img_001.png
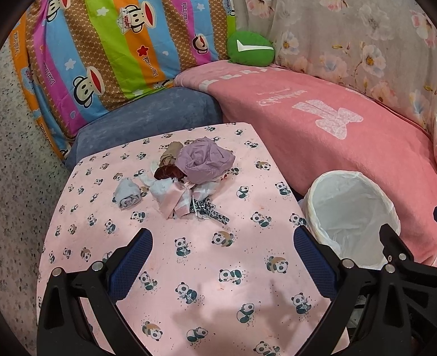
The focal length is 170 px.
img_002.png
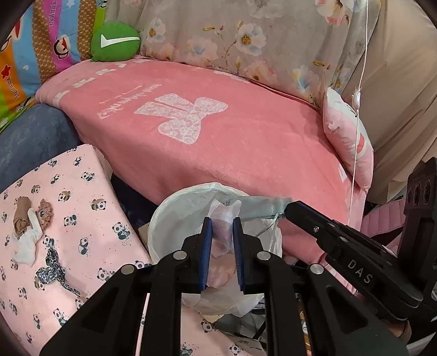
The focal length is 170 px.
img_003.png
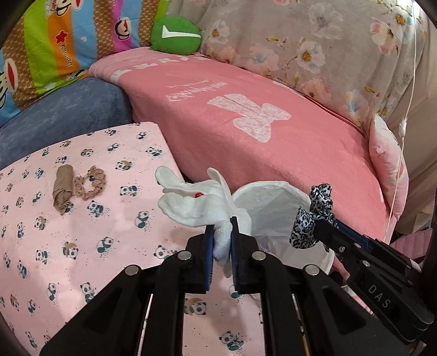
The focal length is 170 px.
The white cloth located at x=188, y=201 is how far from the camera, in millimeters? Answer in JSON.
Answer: {"result_mm": 115}
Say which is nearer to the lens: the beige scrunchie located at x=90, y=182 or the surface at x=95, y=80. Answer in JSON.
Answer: {"result": "beige scrunchie located at x=90, y=182"}
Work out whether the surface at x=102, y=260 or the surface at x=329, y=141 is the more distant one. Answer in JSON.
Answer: {"result": "surface at x=329, y=141"}
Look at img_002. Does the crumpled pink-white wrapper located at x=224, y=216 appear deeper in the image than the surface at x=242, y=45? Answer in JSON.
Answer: {"result": false}
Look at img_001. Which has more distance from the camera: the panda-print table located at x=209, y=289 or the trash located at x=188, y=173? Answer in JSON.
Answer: {"result": "trash"}
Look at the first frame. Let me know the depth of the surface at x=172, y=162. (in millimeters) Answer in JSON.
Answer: {"result_mm": 398}
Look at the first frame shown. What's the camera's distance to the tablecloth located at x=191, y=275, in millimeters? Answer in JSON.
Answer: {"result_mm": 240}
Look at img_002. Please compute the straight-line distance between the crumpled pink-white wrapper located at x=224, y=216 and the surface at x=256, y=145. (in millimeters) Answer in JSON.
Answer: {"result_mm": 368}
